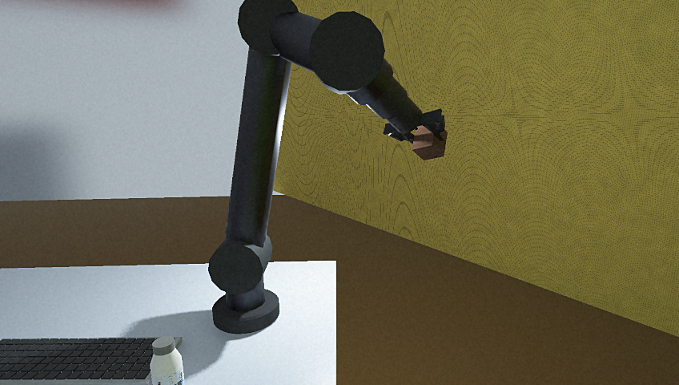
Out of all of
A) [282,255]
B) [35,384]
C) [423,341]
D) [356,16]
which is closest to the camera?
[356,16]

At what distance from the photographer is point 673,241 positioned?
1752 mm

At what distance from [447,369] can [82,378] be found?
4.557 feet

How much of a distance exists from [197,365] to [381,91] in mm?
572

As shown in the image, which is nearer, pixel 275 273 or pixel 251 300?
pixel 251 300

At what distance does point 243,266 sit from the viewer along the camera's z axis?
2.437 feet

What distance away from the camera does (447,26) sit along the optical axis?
259.4 centimetres

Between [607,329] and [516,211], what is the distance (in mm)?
783

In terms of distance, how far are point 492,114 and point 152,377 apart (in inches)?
93.22

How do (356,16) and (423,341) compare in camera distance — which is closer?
(356,16)

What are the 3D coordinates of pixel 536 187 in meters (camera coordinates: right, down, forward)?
(1.173, -0.031, 2.241)

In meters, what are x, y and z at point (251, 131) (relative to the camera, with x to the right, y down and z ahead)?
(-0.164, -0.113, 0.705)

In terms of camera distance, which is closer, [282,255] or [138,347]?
[138,347]

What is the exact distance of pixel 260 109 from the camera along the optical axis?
696 mm

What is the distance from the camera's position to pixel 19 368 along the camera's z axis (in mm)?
647

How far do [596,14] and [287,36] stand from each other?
1.958 metres

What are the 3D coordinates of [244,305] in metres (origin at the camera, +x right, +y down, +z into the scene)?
(-0.196, 0.233, 0.780)

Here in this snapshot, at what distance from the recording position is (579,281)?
211.9cm

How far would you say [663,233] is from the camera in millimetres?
1780

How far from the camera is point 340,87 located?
54.5 centimetres

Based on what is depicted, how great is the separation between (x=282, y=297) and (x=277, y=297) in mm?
76

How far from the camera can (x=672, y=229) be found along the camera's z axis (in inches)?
68.86

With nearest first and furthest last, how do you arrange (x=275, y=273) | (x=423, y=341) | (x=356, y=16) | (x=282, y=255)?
(x=356, y=16)
(x=275, y=273)
(x=423, y=341)
(x=282, y=255)
